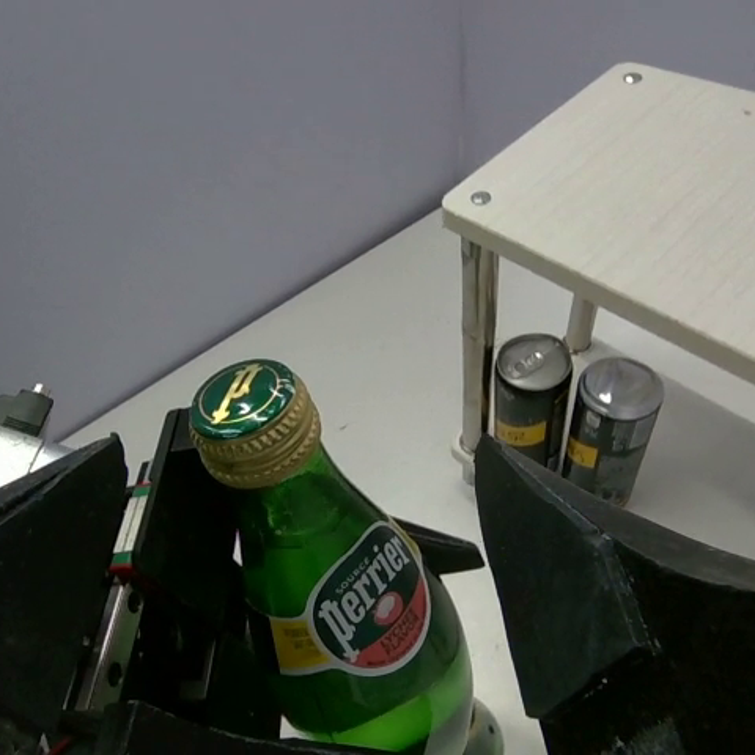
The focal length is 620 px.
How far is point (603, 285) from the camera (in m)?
0.315
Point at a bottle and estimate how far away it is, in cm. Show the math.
Location: (356, 629)
Opposite edges: (248, 603), (404, 533)
Span in pixels = √((404 − 248)² + (603 − 533)²) = 171 px
Actual span ≈ 4.6 cm
Depth = focal length × actual span / span in pixels = 620 × 4.6 / 171 = 16.7 cm
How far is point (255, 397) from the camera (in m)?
0.129
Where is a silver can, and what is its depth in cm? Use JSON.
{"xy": [622, 394], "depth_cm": 42.6}
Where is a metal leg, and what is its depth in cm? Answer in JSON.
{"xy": [582, 329], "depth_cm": 60.6}
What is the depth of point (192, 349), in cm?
82.2
